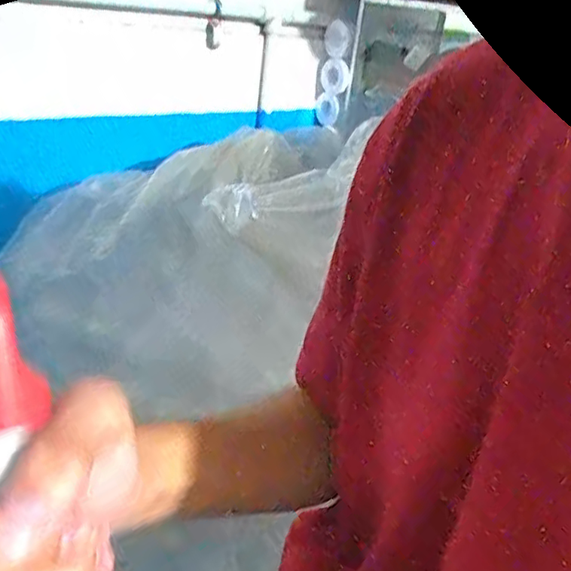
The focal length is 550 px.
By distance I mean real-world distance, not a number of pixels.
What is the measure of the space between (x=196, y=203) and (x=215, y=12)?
0.33 m

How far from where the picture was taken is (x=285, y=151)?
0.85 meters

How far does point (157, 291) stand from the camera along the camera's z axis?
80.6cm

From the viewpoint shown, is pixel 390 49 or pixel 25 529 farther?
pixel 390 49

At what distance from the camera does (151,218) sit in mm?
757

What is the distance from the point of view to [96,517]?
0.581ft

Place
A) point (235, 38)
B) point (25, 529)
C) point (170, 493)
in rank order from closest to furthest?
point (25, 529) < point (170, 493) < point (235, 38)

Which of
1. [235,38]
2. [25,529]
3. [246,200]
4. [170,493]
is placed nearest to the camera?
[25,529]

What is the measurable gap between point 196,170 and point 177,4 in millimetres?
228

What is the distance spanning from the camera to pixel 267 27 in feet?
3.24

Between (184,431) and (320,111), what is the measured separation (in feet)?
3.01

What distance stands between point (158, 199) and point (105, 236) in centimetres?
10.3

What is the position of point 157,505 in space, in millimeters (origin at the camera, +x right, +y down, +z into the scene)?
(-61, 104, 262)

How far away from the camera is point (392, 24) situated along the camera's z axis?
38.63 inches

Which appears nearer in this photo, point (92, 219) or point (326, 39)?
point (92, 219)

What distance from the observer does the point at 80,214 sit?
0.71 m

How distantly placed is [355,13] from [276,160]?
0.36 meters

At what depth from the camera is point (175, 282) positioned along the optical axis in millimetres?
833

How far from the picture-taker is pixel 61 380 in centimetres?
68.4

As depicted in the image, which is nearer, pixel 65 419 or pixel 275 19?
pixel 65 419

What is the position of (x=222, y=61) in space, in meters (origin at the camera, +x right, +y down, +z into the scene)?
(-0.108, -0.385, 0.949)

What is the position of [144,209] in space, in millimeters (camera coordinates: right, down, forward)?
(-188, -101, 736)

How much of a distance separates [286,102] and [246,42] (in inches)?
7.84
